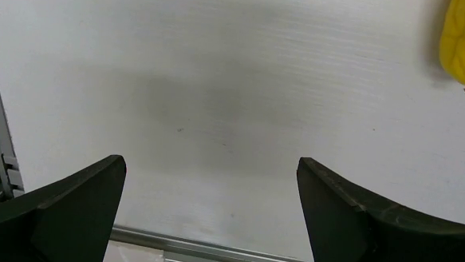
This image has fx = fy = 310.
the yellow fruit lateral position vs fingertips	Right by 14 centimetres
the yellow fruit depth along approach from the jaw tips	7 centimetres
